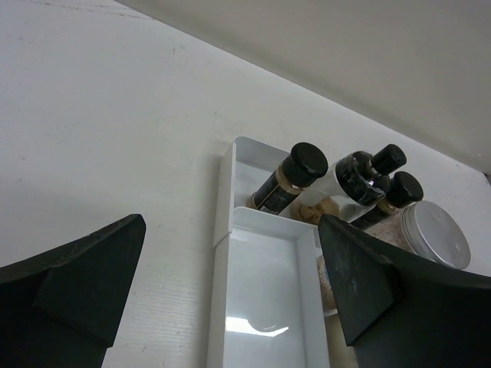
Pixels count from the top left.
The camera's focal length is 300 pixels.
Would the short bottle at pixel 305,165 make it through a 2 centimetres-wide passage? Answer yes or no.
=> no
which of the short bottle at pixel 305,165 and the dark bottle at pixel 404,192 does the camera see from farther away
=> Probably the dark bottle.
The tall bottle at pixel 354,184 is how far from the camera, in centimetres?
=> I'd say 30.5 centimetres.
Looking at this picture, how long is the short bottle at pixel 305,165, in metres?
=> 0.091 metres or so.
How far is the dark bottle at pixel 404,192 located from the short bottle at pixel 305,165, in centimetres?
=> Close to 13.8 centimetres.
